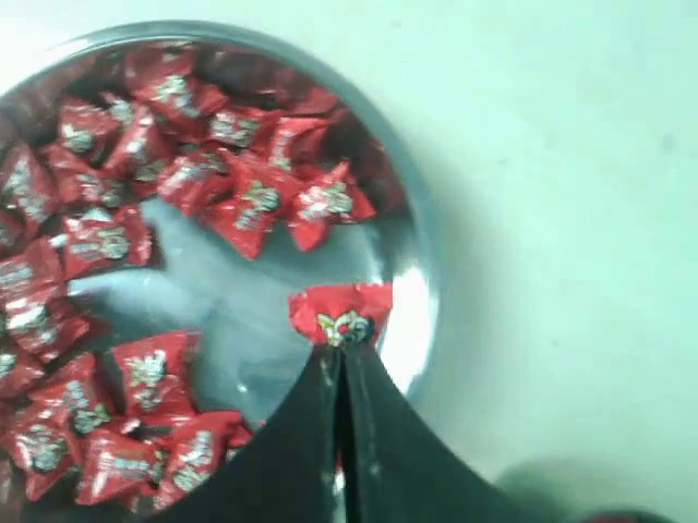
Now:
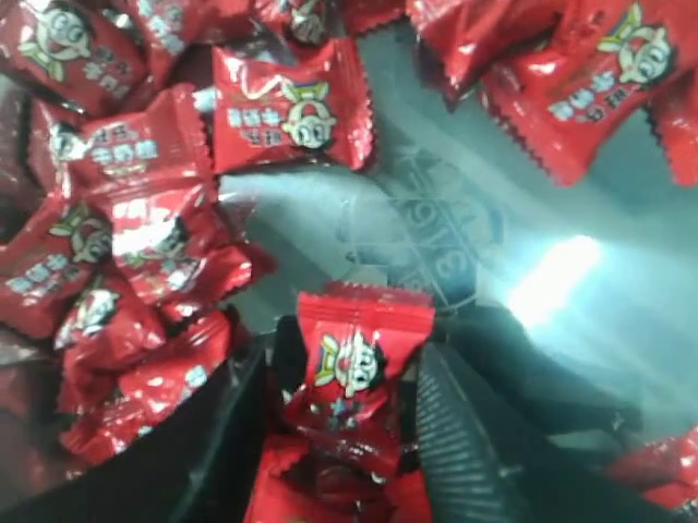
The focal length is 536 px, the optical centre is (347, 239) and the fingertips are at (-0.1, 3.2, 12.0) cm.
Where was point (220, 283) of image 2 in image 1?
[71, 336]
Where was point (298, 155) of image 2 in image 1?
[111, 262]
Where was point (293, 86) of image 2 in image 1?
[104, 230]
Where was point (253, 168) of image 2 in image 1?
[88, 273]
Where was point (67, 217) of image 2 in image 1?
out of view
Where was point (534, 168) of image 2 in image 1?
[237, 252]
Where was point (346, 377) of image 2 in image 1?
[147, 378]
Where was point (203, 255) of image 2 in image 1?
[59, 322]
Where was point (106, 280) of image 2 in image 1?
[7, 347]
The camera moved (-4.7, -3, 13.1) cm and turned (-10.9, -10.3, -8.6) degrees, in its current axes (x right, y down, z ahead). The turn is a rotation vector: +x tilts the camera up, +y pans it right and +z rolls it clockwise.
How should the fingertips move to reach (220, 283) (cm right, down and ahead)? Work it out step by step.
In image 1: (71, 336)
Lens distortion: small
Corrected for the turn = (71, 336) rotated by (10.9, 10.3, 8.6) degrees = (182, 198)
Parallax in y = 198 - 283 = -85 px
Pixels from centre = 198 - 239 = -41 px
Depth = (focal length · move down - pixels from centre · move ahead) / parallax = (536 · (-3) - (-41) · 13.1) / (-85) = (-1608 - (-537.1)) / (-85) = -1070.9 / (-85) = 12.6 cm
Right of the camera = (x - centre x) · depth / focal length = (220 - 347) · 12.6 / 536 = -3.0 cm
Down from the camera = (y - centre y) · depth / focal length = (283 - 239) · 12.6 / 536 = 1.0 cm
Offset = (right, down, depth) - fingertips = (-3.0, 1.0, 12.6) - (-0.1, 3.2, 12.0) = (-2.9, -2.2, 0.6) cm
Is that point where the fingertips would close? maybe
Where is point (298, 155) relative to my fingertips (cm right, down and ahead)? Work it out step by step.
In image 1: (111, 262)
Lens distortion: small
Corrected for the turn = (111, 262) rotated by (10.9, 10.3, 8.6) degrees = (223, 134)
Parallax in x = 223 - 298 = -75 px
Pixels from centre = 223 - 347 = -124 px
Depth = (focal length · move right - pixels from centre · move ahead) / parallax = (536 · (-4.7) - (-124) · 13.1) / (-75) = (-2519.2 - (-1624.4)) / (-75) = -894.8 / (-75) = 11.9 cm
Right of the camera = (x - centre x) · depth / focal length = (298 - 347) · 11.9 / 536 = -1.1 cm
Down from the camera = (y - centre y) · depth / focal length = (155 - 239) · 11.9 / 536 = -1.9 cm
Offset = (right, down, depth) - fingertips = (-1.1, -1.9, 11.9) - (-0.1, 3.2, 12.0) = (-1.0, -5.1, -0.1) cm
Is that point where the fingertips would close? no
